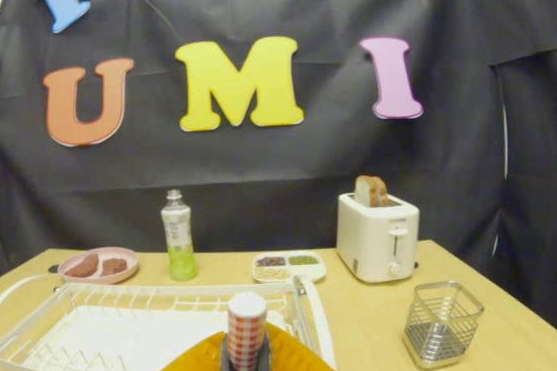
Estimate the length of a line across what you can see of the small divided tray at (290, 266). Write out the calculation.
Physical size ≈ 16.4 cm
Edge pixels: (251, 267), (326, 267)
Size in pixels = 326 - 251 = 75 px
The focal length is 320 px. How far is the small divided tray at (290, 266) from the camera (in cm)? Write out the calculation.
Distance from the camera = focal length · physical size / size in pixels = 320 · 16.4 / 75 = 70.0 cm
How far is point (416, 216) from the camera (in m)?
0.56
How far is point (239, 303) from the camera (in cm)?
10.6
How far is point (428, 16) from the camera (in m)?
0.76
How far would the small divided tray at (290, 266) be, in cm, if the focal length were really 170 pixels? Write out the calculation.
Distance from the camera = focal length · physical size / size in pixels = 170 · 16.4 / 75 = 37.2 cm
